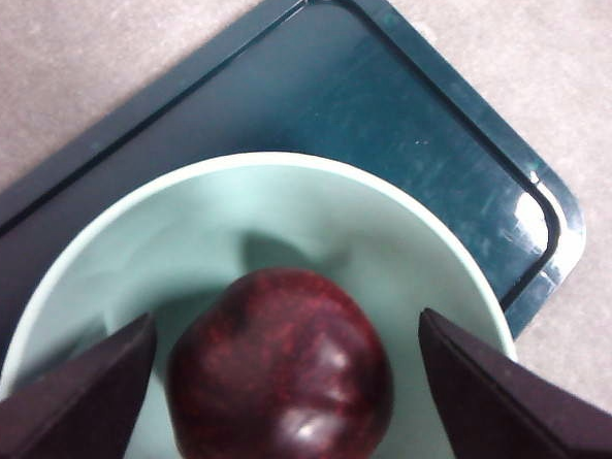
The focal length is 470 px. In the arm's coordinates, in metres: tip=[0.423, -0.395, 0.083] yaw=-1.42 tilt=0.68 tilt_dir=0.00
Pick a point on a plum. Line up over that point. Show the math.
Plum: pixel (280, 369)
Spot straight below the gripper: (293, 324)
Error right in the picture ≈ -0.005 m
Error up in the picture ≈ -0.011 m
Picture right, in the arm's axes = (cos(yaw), sin(yaw)) = (cos(-1.42), sin(-1.42)) = (0.150, -0.989)
Picture up, in the arm's axes = (-sin(yaw), cos(yaw)) = (0.989, 0.150)
Move = error right × picture right + error up × picture up = -0.005 × (0.150, -0.989) + (-0.011) × (0.989, 0.150) = (-0.012, 0.003) m
New position = tip + move = (0.423, -0.395) + (-0.012, 0.003) = (0.411, -0.392) m
Length of the move = √((-0.012)² + 0.003²) = 0.012 m
Lined up before moving (within 0.02 m)? 0.012 < 0.02, so yes
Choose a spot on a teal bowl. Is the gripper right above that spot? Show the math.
Teal bowl: pixel (262, 201)
Spot straight below the gripper: (293, 324)
Error right in the picture ≈ -0.009 m
Error up in the picture ≈ 0.037 m
Picture right, in the arm's axes = (cos(yaw), sin(yaw)) = (cos(-1.42), sin(-1.42)) = (0.150, -0.989)
Picture up, in the arm's axes = (-sin(yaw), cos(yaw)) = (0.989, 0.150)
Move = error right × picture right + error up × picture up = -0.009 × (0.150, -0.989) + 0.037 × (0.989, 0.150) = (0.035, 0.014) m
New position = tip + move = (0.423, -0.395) + (0.035, 0.014) = (0.458, -0.381) m
Length of the move = √(0.035² + 0.014²) = 0.038 m
Lined up (within 0.02 m)? 0.038 ≥ 0.02, so no
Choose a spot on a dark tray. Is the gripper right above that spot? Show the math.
Dark tray: pixel (385, 99)
Spot straight below the gripper: (293, 324)
Error right in the picture ≈ 0.044 m
Error up in the picture ≈ 0.095 m
Picture right, in the arm's axes = (cos(yaw), sin(yaw)) = (cos(-1.42), sin(-1.42)) = (0.150, -0.989)
Picture up, in the arm's axes = (-sin(yaw), cos(yaw)) = (0.989, 0.150)
Move = error right × picture right + error up × picture up = 0.044 × (0.150, -0.989) + 0.095 × (0.989, 0.150) = (0.101, -0.029) m
New position = tip + move = (0.423, -0.395) + (0.101, -0.029) = (0.524, -0.424) m
Length of the move = √(0.101² + (-0.029)²) = 0.105 m
Lined up (within 0.02 m)? 0.105 ≥ 0.02, so no
